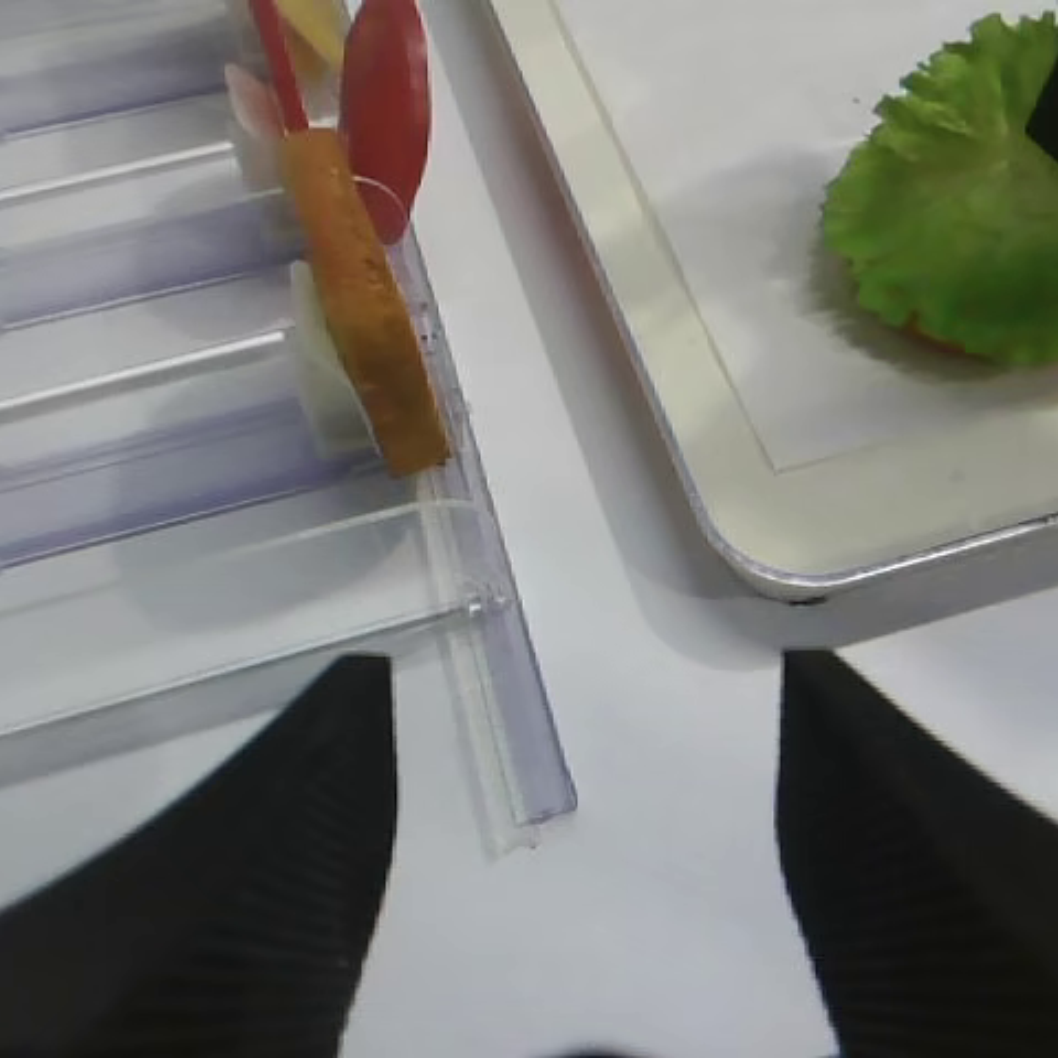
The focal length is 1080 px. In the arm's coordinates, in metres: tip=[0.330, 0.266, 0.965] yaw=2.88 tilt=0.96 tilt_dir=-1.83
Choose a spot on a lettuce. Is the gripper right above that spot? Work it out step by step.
Lettuce: at (1026, 263)
Spot straight below the gripper: (587, 961)
Gap right in the picture ~ 0.124 m
Gap up in the picture ~ 0.170 m
Picture right, in the arm's axes = (cos(yaw), sin(yaw)) = (cos(2.88), sin(2.88)) = (-0.966, 0.259)
Picture up, in the arm's axes = (-sin(yaw), cos(yaw)) = (-0.259, -0.966)
Move = gap right * picture right + gap up * picture up = 0.124 * (-0.966, 0.259) + 0.170 * (-0.259, -0.966) = (-0.164, -0.132) m
New position = tip + move = (0.330, 0.266) + (-0.164, -0.132) = (0.166, 0.134) m
Distance to move = sqrt((-0.164)**2 + (-0.132)**2) = 0.211 m
Lined up (within 0.02 m)? 0.211 >= 0.02, so no
